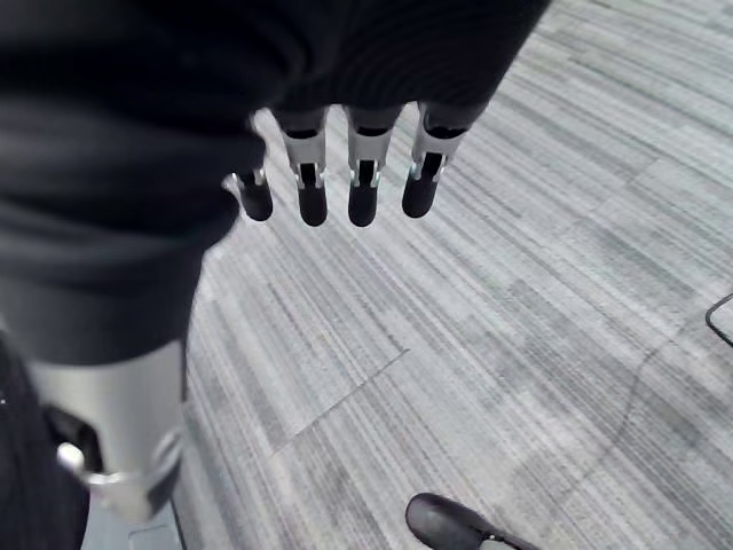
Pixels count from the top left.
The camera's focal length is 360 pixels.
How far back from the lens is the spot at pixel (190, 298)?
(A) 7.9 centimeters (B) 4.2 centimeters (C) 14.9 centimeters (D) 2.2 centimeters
A

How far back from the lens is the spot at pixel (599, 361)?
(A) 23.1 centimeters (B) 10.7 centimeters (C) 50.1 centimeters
C

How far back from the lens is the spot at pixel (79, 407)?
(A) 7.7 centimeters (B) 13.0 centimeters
A

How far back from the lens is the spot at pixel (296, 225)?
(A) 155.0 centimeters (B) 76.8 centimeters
B

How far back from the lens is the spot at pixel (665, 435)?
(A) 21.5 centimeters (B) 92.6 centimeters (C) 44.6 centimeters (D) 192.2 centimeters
C

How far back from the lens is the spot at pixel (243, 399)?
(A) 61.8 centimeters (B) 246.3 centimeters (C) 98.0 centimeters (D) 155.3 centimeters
A

